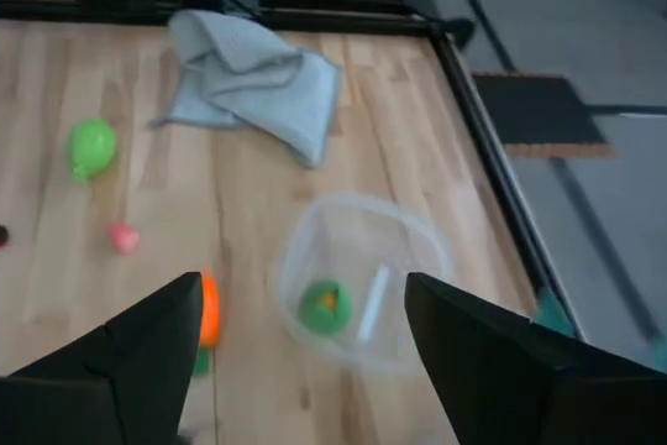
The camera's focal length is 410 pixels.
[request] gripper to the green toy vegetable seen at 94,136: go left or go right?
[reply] Pretty sure it's left.
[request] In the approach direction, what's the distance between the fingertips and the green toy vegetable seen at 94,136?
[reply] 33.9 cm in the pointing direction.
